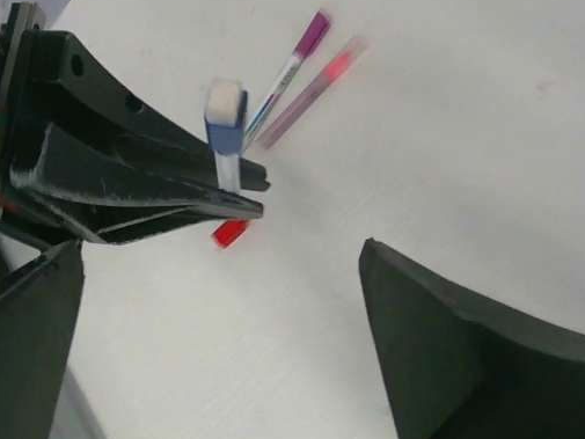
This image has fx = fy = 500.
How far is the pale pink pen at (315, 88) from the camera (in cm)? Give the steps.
Actual size ≈ 11.5 cm
Edges: (262, 145), (362, 39)
Size in pixels = √((362 - 262)² + (145 - 39)²) = 146 px
Distance = focal length × actual size / size in pixels = 500 × 11.5 / 146 = 39.4 cm
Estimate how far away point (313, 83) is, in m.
0.40
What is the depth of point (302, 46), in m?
0.41
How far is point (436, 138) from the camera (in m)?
0.34
